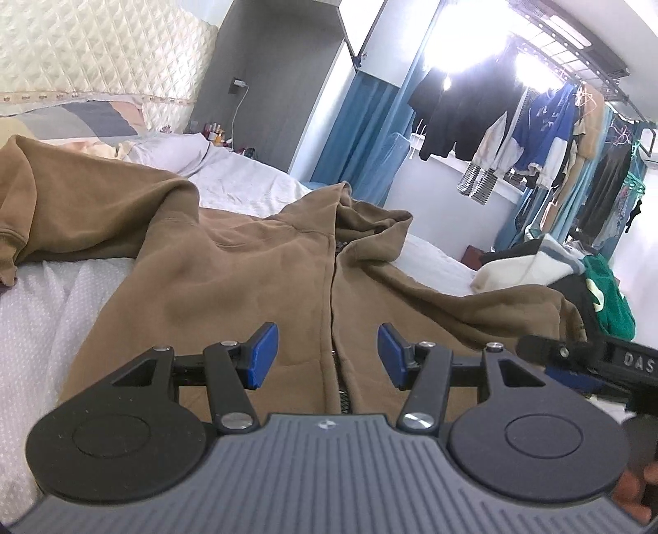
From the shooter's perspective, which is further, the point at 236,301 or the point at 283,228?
the point at 283,228

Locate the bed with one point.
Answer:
(49, 312)

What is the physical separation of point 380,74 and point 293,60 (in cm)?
95.7

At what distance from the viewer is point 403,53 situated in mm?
1982

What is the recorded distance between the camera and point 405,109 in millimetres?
2152

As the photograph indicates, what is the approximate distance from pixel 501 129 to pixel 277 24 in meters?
1.500

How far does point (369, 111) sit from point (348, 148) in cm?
34.6

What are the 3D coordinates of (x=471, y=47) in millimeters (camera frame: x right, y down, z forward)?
(984, -1510, 1653)

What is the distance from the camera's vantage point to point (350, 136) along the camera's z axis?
2308 millimetres

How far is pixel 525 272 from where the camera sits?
661 millimetres

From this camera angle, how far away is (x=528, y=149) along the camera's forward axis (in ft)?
5.035

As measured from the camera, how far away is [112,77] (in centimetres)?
63.5

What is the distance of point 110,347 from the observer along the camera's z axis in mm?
192

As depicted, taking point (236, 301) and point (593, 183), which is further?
point (593, 183)

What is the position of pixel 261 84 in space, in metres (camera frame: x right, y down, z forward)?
(-0.396, -0.964, 1.474)

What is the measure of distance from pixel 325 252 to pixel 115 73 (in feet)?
2.836

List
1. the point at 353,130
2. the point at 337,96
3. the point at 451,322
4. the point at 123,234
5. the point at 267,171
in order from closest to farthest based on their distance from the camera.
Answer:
the point at 123,234 → the point at 451,322 → the point at 267,171 → the point at 337,96 → the point at 353,130

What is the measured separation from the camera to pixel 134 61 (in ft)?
2.265
